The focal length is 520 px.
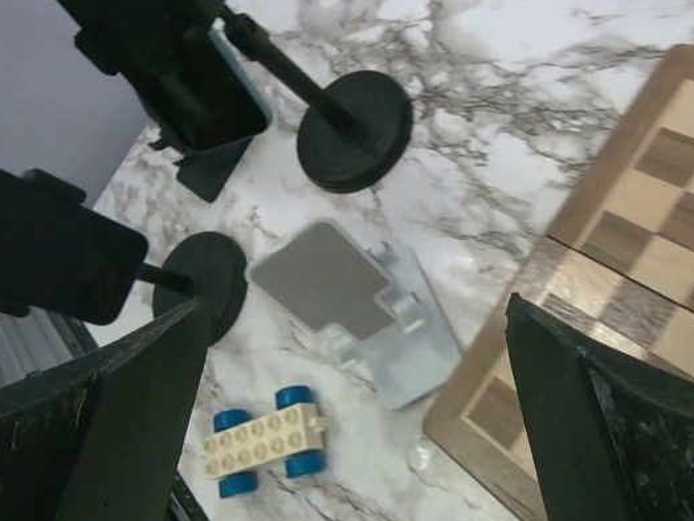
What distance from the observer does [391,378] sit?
361mm

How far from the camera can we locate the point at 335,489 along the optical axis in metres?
0.370

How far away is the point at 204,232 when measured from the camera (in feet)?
1.661

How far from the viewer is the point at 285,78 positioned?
1.210 feet

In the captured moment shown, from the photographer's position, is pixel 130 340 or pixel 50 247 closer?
pixel 130 340

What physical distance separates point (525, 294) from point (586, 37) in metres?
0.200

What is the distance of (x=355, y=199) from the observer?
0.433m

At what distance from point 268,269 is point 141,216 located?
0.349 meters

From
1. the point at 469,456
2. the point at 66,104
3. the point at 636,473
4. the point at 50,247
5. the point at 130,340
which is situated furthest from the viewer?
the point at 66,104

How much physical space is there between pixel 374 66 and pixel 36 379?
42.4 centimetres

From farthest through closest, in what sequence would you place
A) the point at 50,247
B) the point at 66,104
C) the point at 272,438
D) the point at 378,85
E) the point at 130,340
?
the point at 66,104 > the point at 378,85 > the point at 272,438 > the point at 50,247 > the point at 130,340

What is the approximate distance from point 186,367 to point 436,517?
0.829 ft

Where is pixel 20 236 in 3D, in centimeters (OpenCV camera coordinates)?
(-20.2, -1.5, 33.1)

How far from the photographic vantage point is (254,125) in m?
0.314

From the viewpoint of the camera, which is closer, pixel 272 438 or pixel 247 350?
pixel 272 438

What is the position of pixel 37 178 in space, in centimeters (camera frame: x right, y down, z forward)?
(-19.4, -5.2, 33.5)

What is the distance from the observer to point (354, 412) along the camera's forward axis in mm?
378

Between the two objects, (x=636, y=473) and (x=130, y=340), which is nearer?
(x=636, y=473)

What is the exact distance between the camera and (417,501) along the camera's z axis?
33.6 cm

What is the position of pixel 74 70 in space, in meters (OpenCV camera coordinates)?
(-0.313, -0.219, 0.606)

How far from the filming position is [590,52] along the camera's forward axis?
0.355 meters

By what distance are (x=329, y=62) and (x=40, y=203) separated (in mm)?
285

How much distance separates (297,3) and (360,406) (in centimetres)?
42.3
